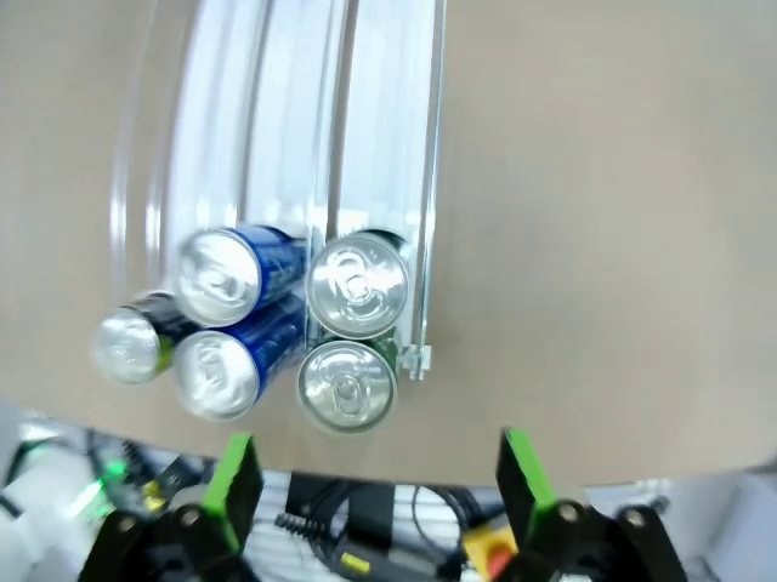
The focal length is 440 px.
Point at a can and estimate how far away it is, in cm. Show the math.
Position in the image: (236, 272)
Edge pixels: (236, 228), (245, 316)
Size in pixels = √((245 - 236)² + (316 - 228)²) = 88 px
Actual size ≈ 4.6 cm
Distance = focal length · actual size / size in pixels = 440 · 4.6 / 88 = 23.0 cm
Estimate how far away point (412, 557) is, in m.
0.53
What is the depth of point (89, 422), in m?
0.39
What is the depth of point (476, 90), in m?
0.32
